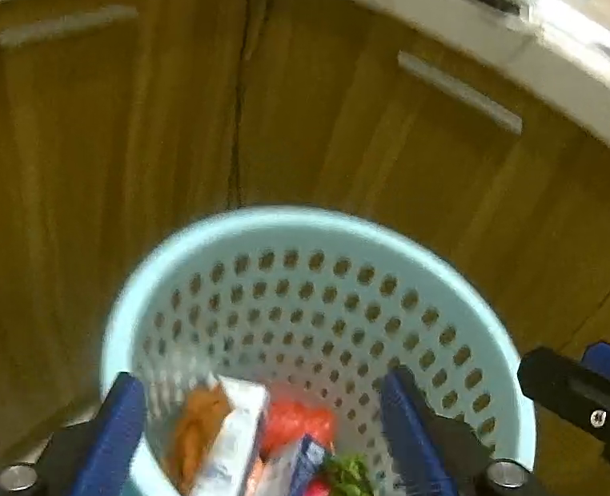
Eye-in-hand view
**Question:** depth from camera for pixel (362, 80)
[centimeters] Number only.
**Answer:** 51.6

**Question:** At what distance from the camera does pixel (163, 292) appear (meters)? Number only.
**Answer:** 0.296

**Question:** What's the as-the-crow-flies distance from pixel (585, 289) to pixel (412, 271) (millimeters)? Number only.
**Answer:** 238

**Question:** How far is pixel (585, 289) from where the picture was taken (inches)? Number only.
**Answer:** 18.3

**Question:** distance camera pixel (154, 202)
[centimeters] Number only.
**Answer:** 63.7

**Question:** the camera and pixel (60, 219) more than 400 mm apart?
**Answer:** Yes.

